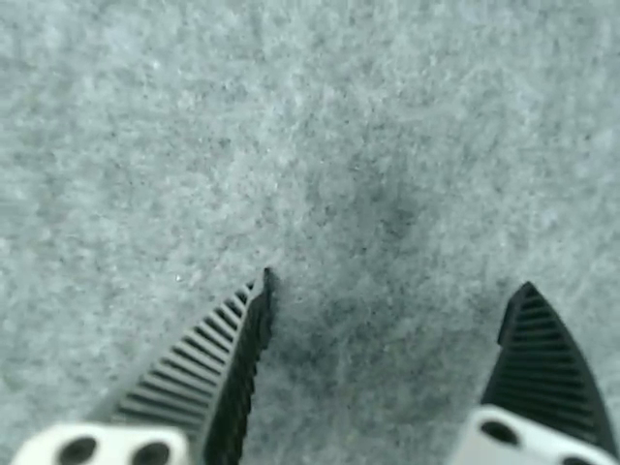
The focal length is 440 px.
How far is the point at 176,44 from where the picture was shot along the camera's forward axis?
4.28 inches

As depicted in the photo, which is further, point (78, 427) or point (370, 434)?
point (370, 434)

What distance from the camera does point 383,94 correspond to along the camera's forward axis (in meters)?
0.12

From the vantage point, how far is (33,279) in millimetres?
113

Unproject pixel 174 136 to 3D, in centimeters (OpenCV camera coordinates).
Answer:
(-3.3, -2.3, 11.3)

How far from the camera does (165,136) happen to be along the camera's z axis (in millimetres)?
112

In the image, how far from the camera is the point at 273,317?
0.13 metres

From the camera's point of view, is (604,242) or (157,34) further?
(604,242)

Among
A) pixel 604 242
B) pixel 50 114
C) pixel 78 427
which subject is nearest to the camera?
pixel 78 427

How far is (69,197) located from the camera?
0.11 metres

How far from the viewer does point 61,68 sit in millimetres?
105

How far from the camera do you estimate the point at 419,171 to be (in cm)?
12.9

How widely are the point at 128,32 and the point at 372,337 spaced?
0.11 metres

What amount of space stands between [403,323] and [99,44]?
0.11 metres

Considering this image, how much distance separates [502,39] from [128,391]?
0.13m

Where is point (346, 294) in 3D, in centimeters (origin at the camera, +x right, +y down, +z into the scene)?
(1.3, 2.0, 13.3)

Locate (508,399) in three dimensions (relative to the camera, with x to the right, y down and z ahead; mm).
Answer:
(39, 32, 83)

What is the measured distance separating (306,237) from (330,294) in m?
0.02

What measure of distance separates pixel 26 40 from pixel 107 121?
0.081 ft

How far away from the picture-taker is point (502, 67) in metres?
0.13

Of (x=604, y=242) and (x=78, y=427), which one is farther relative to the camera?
(x=604, y=242)

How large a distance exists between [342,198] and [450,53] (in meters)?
0.05

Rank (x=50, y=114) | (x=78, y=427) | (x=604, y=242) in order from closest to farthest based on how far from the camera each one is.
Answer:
(x=78, y=427)
(x=50, y=114)
(x=604, y=242)
